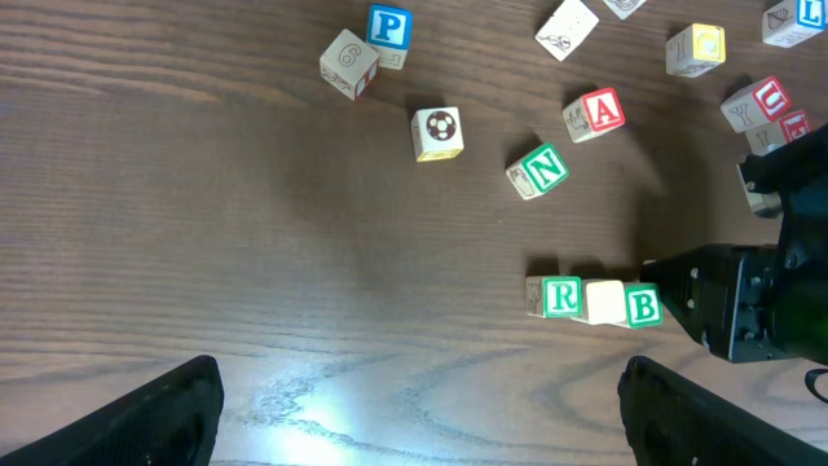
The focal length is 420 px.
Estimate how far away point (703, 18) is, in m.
0.376
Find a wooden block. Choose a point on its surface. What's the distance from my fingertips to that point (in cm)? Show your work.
Where the fingertips would meet: pixel (412, 382), depth ≈ 9.5 cm
Wooden block: pixel (538, 172), depth ≈ 30.5 cm
Ahead = object depth − fingertip depth = 30.5 − 9.5 = 21.0 cm
Right of the fingertips ≈ 8.9 cm
Down from the fingertips ≈ -7.8 cm
Straight-line distance = √(ahead² + right² + down²) = √(21.0² + 8.9² + (-7.8)²) = 24.1 cm
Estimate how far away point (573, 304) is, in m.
0.302
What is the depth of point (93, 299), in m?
0.278
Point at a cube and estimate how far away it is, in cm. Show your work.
Pixel: (390, 20)
Opposite edges: (367, 34), (409, 40)
Apparent span = √((409 − 367)² + (40 − 34)²) = 42 px
Real span ≈ 3.0 cm
Depth = focal length × real span ÷ apparent span = 420 × 3.0 ÷ 42 = 30.0 cm
